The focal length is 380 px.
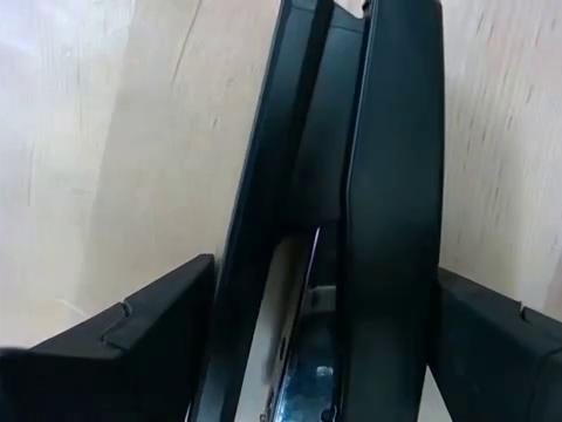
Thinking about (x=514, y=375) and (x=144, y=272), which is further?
(x=144, y=272)

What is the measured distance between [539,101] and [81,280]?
0.15m

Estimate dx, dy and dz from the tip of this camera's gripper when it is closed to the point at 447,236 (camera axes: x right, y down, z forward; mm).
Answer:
(39, -13, 2)

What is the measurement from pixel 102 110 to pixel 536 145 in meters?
0.13

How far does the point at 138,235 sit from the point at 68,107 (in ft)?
0.14

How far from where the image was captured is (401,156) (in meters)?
0.08

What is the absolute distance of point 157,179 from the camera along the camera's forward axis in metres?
0.11

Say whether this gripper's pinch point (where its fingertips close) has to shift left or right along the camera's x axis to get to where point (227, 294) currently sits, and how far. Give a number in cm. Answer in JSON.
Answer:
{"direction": "left", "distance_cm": 2.3}

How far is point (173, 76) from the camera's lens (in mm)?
111

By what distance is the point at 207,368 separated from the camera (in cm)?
8.9

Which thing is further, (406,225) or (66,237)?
(66,237)

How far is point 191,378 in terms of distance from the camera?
0.263 feet

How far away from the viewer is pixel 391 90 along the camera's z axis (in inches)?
3.19

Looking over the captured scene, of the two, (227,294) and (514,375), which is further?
(227,294)

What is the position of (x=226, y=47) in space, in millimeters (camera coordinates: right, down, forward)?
(-16, -47, 110)

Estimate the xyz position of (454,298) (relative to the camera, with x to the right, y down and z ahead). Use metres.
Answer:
(0.037, 0.019, 0.081)

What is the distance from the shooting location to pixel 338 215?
8.6 centimetres

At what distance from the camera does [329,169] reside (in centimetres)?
8.6

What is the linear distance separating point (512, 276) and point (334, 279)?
0.06 m

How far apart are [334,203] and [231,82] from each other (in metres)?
0.05

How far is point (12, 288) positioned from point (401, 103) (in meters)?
0.12

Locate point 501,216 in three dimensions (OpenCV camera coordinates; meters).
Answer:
(0.066, 0.002, 0.112)

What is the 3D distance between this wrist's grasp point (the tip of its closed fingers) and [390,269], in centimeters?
3.0

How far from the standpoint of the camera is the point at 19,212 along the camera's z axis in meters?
0.11
